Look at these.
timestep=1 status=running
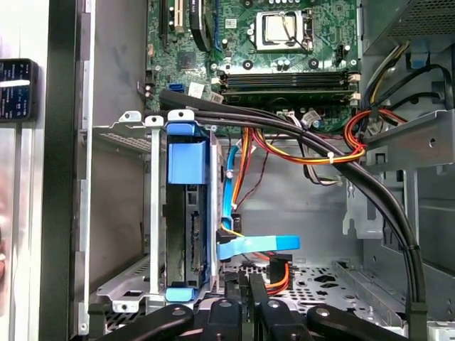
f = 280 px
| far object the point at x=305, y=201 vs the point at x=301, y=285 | The point at x=305, y=201 |
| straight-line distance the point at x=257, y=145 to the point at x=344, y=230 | 132 mm |
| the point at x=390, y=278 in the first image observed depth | 248 mm |
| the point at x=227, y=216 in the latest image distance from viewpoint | 246 mm |
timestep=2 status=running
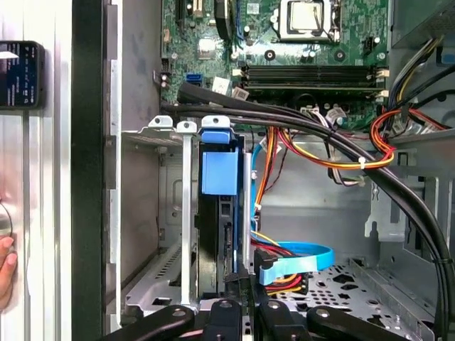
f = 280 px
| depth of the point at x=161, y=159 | 328 mm |
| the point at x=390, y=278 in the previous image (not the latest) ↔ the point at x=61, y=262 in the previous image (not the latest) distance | 262 mm |
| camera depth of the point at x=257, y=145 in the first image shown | 331 mm |
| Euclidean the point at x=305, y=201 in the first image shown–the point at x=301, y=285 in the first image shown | 102 mm |
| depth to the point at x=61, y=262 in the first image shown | 166 mm |
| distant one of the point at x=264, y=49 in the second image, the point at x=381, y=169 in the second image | The point at x=264, y=49 in the second image |
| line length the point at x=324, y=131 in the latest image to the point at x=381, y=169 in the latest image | 56 mm |
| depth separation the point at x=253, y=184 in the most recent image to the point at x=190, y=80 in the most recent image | 53 mm |
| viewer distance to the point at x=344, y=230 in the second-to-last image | 266 mm |
